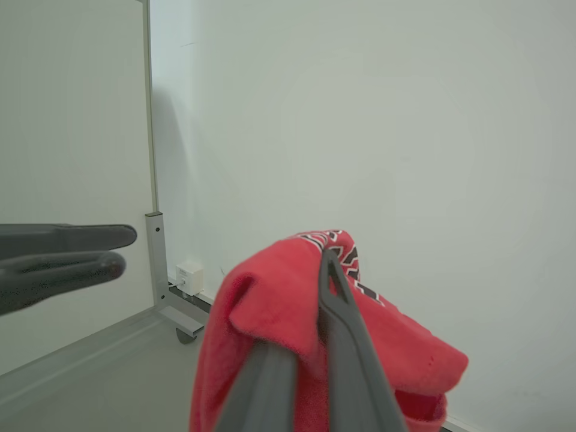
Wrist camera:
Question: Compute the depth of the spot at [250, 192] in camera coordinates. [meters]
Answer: 0.834 metres.

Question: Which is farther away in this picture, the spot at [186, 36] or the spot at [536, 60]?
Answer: The spot at [186, 36].

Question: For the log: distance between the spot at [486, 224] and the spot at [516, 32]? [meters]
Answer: 0.309 metres.

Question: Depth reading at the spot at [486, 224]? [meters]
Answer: 0.489 metres.

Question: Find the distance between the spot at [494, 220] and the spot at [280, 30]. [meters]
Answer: 0.604 metres.

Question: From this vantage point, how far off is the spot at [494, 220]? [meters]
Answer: 0.482 metres.

